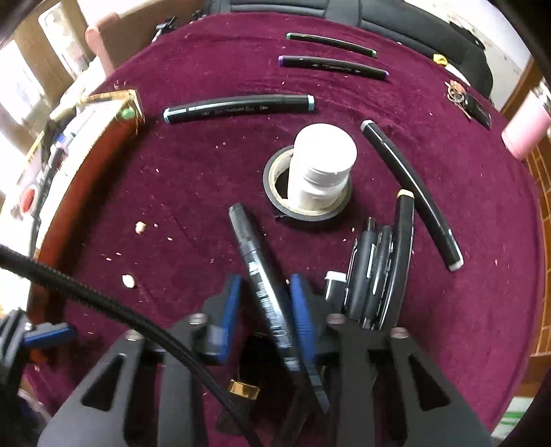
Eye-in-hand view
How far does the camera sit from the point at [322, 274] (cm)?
13.2cm
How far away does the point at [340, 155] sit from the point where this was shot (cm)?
9.9cm
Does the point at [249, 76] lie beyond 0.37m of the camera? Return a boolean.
False
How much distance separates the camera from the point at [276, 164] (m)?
0.141m
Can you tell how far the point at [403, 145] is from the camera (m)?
0.164m
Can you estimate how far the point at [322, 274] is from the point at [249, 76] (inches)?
9.4in
